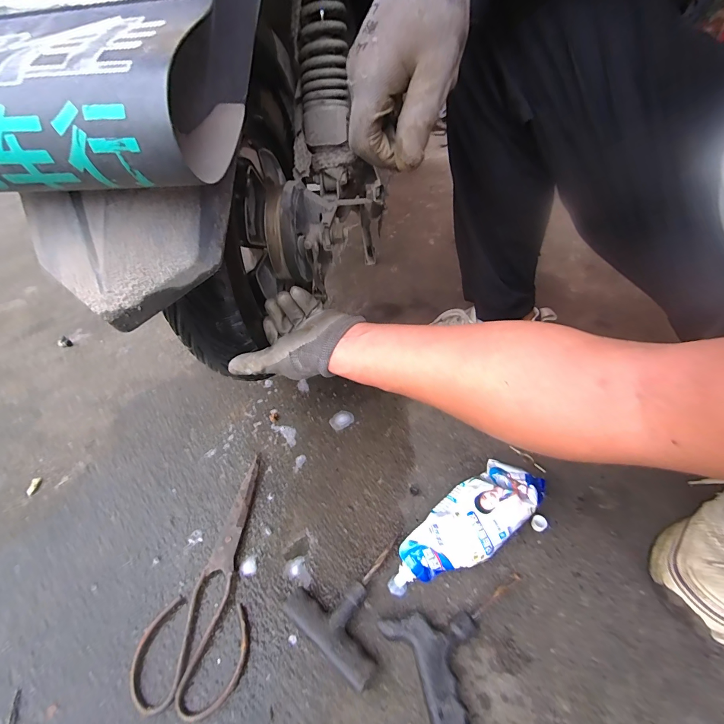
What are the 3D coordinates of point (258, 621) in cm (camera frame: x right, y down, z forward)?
(-10.4, 26.3, 34.4)

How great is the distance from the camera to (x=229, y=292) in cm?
33.3

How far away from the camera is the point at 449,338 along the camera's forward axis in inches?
10.67

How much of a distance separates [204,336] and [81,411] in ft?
1.325

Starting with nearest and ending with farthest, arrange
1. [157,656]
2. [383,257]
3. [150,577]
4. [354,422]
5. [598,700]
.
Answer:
[598,700]
[157,656]
[150,577]
[354,422]
[383,257]

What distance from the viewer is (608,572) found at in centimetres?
35.0

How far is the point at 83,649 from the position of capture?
0.340 m

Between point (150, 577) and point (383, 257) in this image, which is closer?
point (150, 577)

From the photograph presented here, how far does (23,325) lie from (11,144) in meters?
0.882

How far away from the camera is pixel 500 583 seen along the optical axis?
346mm

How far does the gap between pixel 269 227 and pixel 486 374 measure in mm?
320

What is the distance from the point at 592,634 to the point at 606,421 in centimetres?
26.3

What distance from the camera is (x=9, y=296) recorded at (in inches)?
35.71

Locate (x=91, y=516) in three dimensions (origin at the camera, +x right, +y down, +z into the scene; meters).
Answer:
(-0.351, 0.201, 0.441)

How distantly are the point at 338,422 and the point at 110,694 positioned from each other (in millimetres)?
355

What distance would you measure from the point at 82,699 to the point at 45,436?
391mm

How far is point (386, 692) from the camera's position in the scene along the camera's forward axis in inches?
11.69

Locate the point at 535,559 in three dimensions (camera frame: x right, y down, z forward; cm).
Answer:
(18.5, 21.1, 36.3)

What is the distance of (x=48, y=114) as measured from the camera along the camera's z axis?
0.533 feet

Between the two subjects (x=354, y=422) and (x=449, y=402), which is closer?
(x=449, y=402)

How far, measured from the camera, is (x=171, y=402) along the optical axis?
576mm

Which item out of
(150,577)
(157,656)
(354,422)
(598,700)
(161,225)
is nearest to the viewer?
(161,225)
